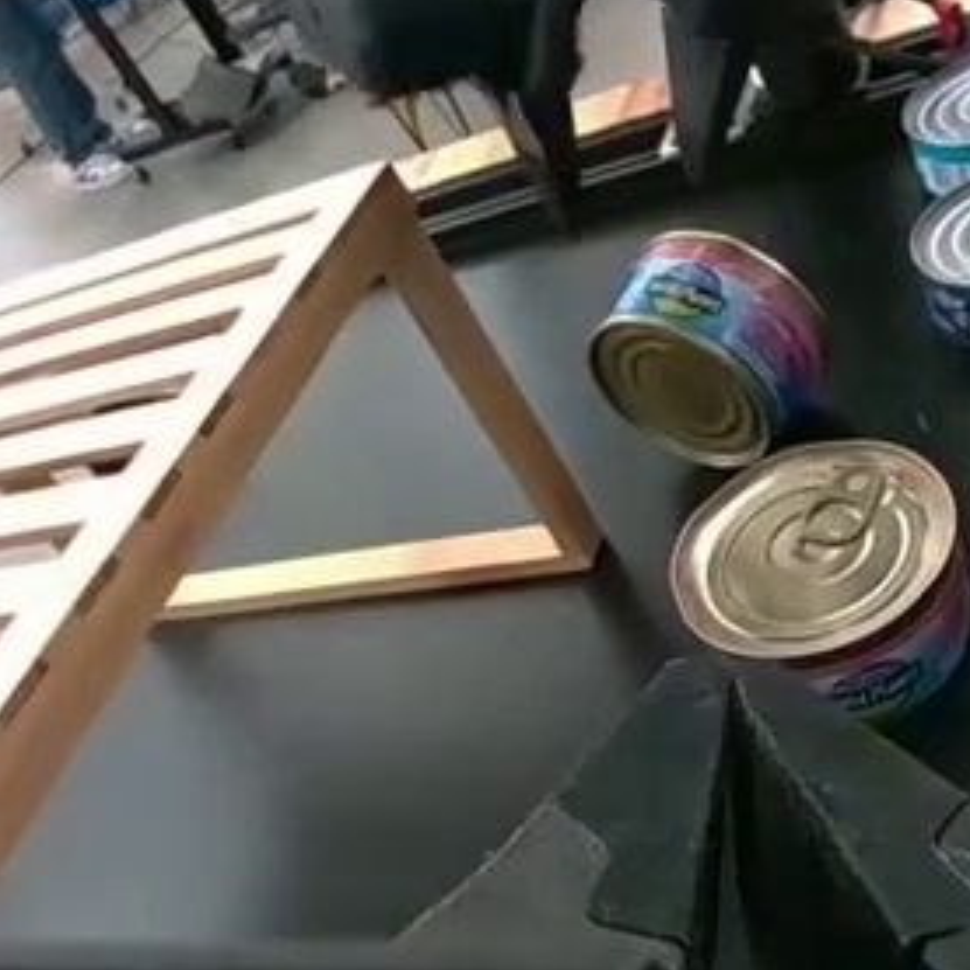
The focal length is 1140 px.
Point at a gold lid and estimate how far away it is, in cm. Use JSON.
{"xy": [814, 544], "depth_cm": 33.9}
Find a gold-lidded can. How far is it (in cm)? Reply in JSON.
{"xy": [705, 351], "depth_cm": 38.7}
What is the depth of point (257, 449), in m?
0.290
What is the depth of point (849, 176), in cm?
56.8
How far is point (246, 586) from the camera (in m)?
0.515
